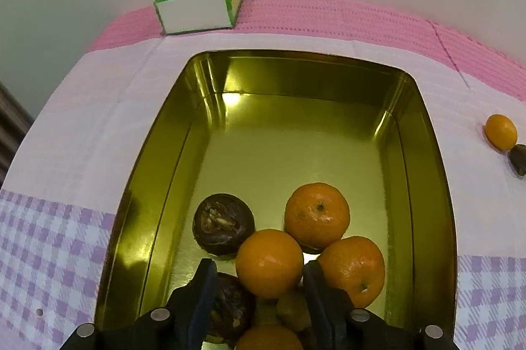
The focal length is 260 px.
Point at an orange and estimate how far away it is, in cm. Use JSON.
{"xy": [270, 258], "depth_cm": 12.0}
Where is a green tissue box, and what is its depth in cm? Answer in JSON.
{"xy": [205, 0], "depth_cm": 23.7}
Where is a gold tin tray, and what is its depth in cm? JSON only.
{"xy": [249, 124], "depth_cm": 19.7}
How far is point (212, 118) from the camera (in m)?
0.202
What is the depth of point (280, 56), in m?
0.171
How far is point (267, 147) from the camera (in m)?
0.187
